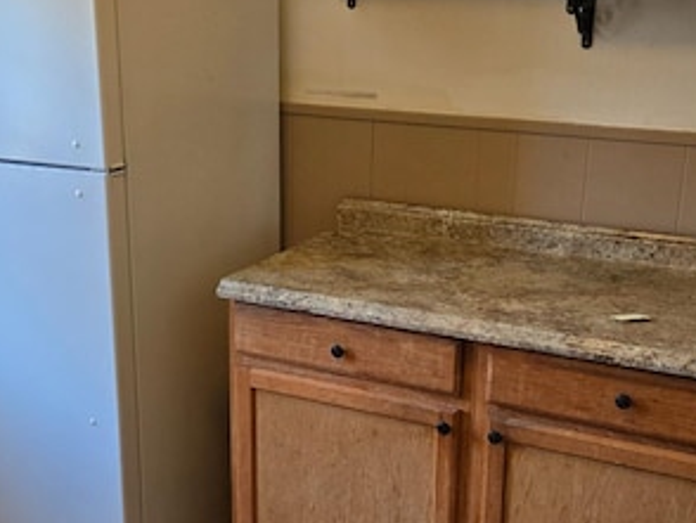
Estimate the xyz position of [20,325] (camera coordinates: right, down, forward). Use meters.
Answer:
(-0.73, 0.14, 2.26)

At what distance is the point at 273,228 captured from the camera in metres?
2.66

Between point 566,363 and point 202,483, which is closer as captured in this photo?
point 566,363

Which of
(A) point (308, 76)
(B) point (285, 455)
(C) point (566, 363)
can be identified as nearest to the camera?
(C) point (566, 363)

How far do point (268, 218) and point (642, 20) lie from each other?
1.03 meters

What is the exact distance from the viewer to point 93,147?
2.04 m

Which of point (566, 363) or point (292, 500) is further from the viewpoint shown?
point (292, 500)

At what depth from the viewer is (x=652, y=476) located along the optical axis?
1829 mm

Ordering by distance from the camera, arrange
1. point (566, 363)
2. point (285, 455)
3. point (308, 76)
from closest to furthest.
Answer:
1. point (566, 363)
2. point (285, 455)
3. point (308, 76)

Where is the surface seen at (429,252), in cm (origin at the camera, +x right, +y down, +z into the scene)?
(19, -2, 239)

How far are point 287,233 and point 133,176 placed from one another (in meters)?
0.68

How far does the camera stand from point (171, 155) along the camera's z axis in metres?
2.23

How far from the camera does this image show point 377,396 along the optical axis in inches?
80.7

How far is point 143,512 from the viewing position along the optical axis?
2.32 metres

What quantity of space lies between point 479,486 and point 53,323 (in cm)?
98

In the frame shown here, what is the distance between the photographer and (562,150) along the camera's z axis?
2.34m

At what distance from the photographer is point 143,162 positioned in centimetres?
215

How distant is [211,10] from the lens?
2291 millimetres

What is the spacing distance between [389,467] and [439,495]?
12 centimetres

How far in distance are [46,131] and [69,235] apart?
220 millimetres

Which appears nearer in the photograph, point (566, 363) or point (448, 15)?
point (566, 363)

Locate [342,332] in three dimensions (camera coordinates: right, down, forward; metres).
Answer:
(-0.01, 0.14, 2.04)

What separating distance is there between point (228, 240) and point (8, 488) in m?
0.79
